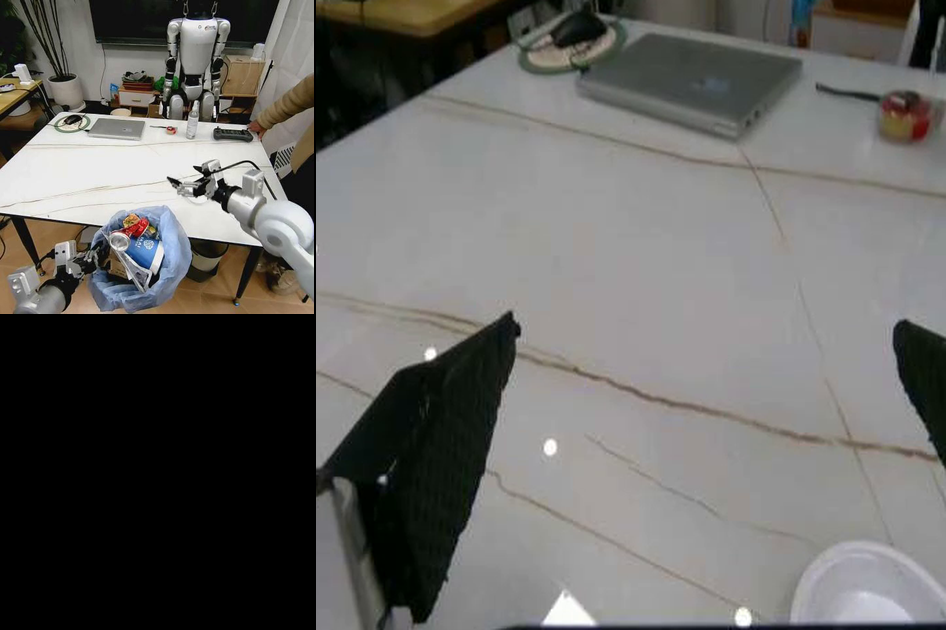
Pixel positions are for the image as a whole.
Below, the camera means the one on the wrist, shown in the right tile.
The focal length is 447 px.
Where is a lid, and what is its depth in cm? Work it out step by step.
Location: (869, 592)
Edge pixels: (798, 581), (938, 581)
Size in pixels = 938 − 798 = 140 px
True size ≈ 7.8 cm
Distance from the camera = focal length × true size ÷ size in pixels = 447 × 7.8 ÷ 140 = 24.9 cm
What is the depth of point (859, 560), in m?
0.27
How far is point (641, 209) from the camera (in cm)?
50.8
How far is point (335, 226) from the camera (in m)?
0.58
